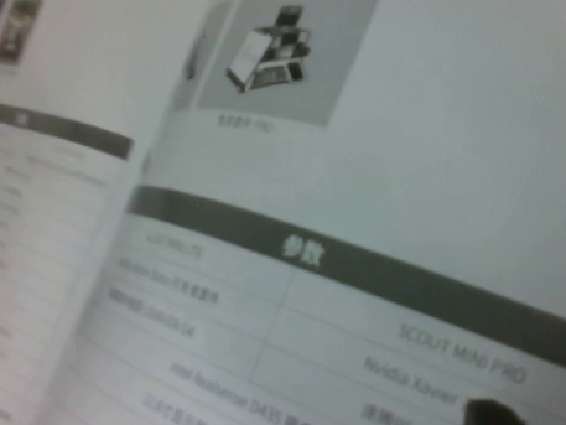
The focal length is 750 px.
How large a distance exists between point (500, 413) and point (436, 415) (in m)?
0.042

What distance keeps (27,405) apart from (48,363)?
1.4cm

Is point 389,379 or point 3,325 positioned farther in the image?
point 3,325

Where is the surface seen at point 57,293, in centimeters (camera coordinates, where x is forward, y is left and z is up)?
(23.7, 7.0, -2.5)

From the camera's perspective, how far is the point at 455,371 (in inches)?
5.80

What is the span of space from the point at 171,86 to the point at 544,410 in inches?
5.99

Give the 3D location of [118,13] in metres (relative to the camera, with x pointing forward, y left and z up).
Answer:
(0.258, 0.054, 0.066)

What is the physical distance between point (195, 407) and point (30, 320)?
0.089m

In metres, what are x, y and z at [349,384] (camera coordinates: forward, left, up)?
(0.155, -0.014, -0.036)

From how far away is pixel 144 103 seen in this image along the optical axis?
0.243 m

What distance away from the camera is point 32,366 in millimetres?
234

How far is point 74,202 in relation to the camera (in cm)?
24.4

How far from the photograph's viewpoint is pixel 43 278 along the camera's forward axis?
0.791 ft

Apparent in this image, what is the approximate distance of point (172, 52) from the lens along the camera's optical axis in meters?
0.244

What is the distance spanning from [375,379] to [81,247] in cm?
12.0

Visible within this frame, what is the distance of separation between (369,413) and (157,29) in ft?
0.496

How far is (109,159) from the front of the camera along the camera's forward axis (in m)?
0.243

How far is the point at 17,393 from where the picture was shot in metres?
0.234

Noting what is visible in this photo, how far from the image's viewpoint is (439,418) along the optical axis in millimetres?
146

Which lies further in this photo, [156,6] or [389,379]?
[156,6]
